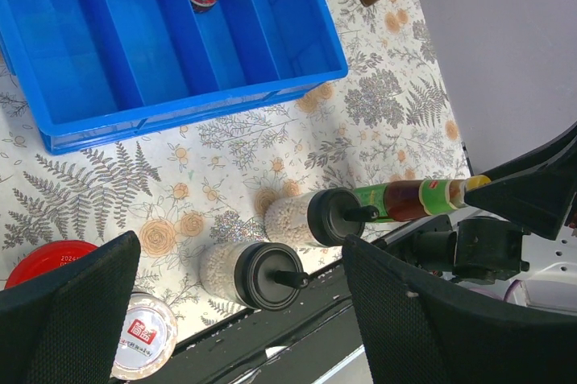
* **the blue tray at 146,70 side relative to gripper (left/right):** left
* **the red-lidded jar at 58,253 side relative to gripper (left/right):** left
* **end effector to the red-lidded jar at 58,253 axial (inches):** 1.9
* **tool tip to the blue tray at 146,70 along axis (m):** 0.270
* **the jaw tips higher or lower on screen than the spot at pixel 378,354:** higher
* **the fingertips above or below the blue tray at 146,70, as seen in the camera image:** below
